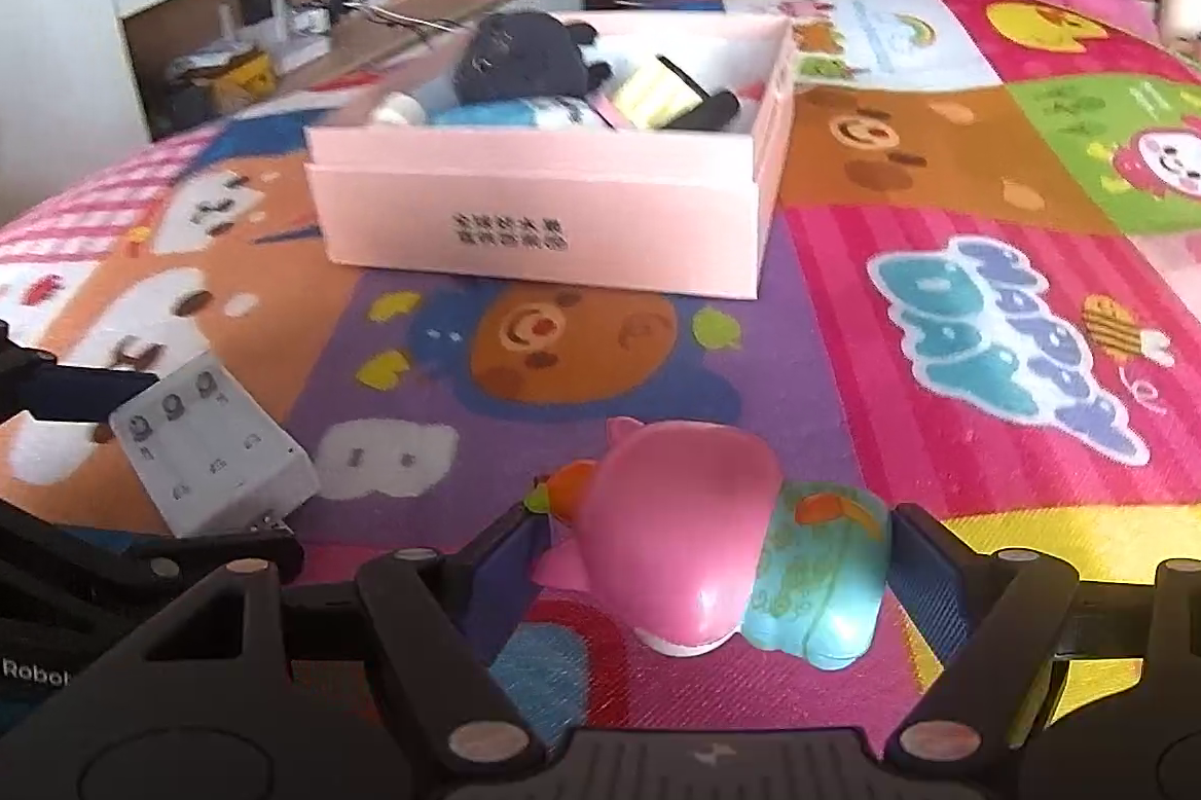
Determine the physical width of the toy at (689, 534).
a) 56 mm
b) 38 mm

b)

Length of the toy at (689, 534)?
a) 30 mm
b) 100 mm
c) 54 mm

c)

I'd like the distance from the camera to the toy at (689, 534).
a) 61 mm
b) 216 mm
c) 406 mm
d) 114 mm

d)

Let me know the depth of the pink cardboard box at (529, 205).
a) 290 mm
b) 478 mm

a)

